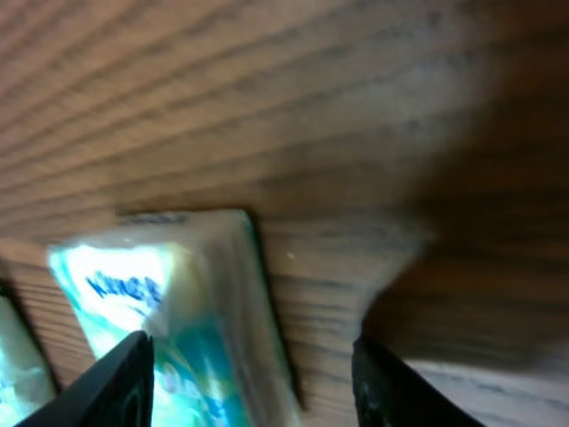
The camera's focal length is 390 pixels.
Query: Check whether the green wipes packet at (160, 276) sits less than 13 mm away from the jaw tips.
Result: Nope
